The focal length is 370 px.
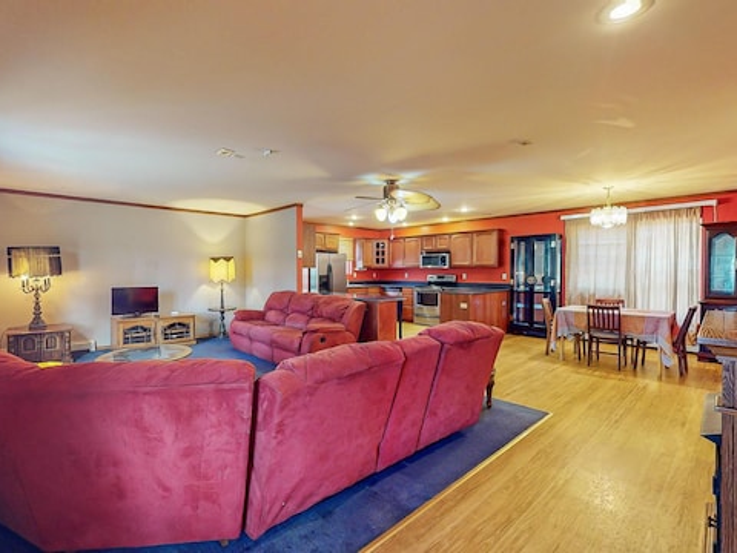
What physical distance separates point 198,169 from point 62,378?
298cm

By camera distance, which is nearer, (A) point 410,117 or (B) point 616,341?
(A) point 410,117

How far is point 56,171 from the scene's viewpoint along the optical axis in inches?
146

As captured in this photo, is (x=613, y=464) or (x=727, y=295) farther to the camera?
(x=727, y=295)

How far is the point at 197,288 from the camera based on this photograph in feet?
21.3

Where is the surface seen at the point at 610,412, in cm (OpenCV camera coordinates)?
(216, 123, 358)

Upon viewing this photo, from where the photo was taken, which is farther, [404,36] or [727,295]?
[727,295]

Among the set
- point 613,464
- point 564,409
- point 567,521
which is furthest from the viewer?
point 564,409

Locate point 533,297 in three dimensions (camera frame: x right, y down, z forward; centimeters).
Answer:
(303, 38, 726)

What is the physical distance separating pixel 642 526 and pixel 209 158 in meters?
4.06

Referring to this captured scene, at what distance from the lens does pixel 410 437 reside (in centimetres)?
251

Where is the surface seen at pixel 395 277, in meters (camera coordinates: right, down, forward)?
(0.63, 0.01, 9.76)

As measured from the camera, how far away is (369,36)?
5.63 ft

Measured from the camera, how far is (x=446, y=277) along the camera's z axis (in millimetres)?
8645

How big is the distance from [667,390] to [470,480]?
3.10 meters

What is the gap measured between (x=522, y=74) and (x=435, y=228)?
673 cm

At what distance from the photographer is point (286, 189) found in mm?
4870

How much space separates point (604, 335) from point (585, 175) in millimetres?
2102

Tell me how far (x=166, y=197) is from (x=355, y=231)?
16.2 ft

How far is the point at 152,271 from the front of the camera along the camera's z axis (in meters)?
5.92

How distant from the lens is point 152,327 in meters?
5.61

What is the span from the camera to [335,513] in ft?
6.48

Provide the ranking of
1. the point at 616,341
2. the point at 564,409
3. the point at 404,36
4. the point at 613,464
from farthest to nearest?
the point at 616,341 → the point at 564,409 → the point at 613,464 → the point at 404,36
